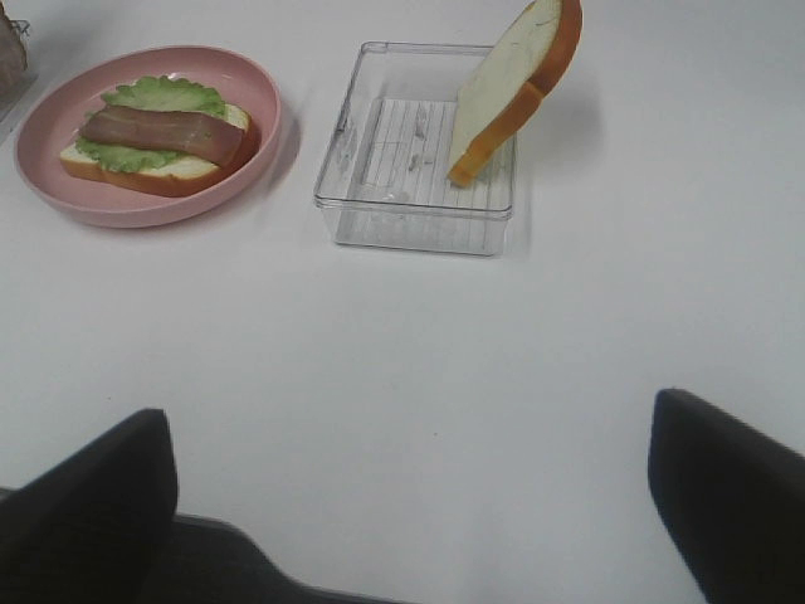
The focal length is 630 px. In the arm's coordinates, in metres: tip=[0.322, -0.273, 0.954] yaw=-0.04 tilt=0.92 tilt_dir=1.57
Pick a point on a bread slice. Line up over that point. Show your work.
Bread slice: at (505, 91)
Going straight down, the gripper lands at: (415, 582)
Offset right in the image ≈ 0.067 m
Offset up in the image ≈ 0.298 m
Image right, in the arm's axes = (cos(yaw), sin(yaw)) = (cos(-0.04), sin(-0.04)) = (0.999, -0.040)
Image up, in the arm's axes = (-sin(yaw), cos(yaw)) = (0.040, 0.999)
Move = offset right × image right + offset up × image up = 0.067 × (0.999, -0.040) + 0.298 × (0.040, 0.999) = (0.079, 0.295) m
Goal = tip + move = (0.322, -0.273) + (0.079, 0.295) = (0.401, 0.022) m
Distance to move = √(0.079² + 0.295²) = 0.305 m
Already lined up (within 0.02 m)? 0.305 ≥ 0.02, so no
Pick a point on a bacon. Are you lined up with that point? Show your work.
Bacon: at (194, 132)
Going straight down, the gripper lands at: (415, 582)
Offset right in the image ≈ -0.159 m
Offset up in the image ≈ 0.305 m
Image right, in the arm's axes = (cos(yaw), sin(yaw)) = (cos(-0.04), sin(-0.04)) = (0.999, -0.040)
Image up, in the arm's axes = (-sin(yaw), cos(yaw)) = (0.040, 0.999)
Move = offset right × image right + offset up × image up = -0.159 × (0.999, -0.040) + 0.305 × (0.040, 0.999) = (-0.147, 0.311) m
Goal = tip + move = (0.322, -0.273) + (-0.147, 0.311) = (0.175, 0.038) m
Distance to move = √((-0.147)² + 0.311²) = 0.344 m
Lined up (within 0.02 m)? 0.344 ≥ 0.02, so no
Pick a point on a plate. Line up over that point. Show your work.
Plate: at (102, 204)
Going straight down, the gripper lands at: (415, 582)
Offset right in the image ≈ -0.231 m
Offset up in the image ≈ 0.264 m
Image right, in the arm's axes = (cos(yaw), sin(yaw)) = (cos(-0.04), sin(-0.04)) = (0.999, -0.040)
Image up, in the arm's axes = (-sin(yaw), cos(yaw)) = (0.040, 0.999)
Move = offset right × image right + offset up × image up = -0.231 × (0.999, -0.040) + 0.264 × (0.040, 0.999) = (-0.220, 0.273) m
Goal = tip + move = (0.322, -0.273) + (-0.220, 0.273) = (0.102, 0.000) m
Distance to move = √((-0.220)² + 0.273²) = 0.351 m
Already lined up (within 0.02 m)? 0.351 ≥ 0.02, so no
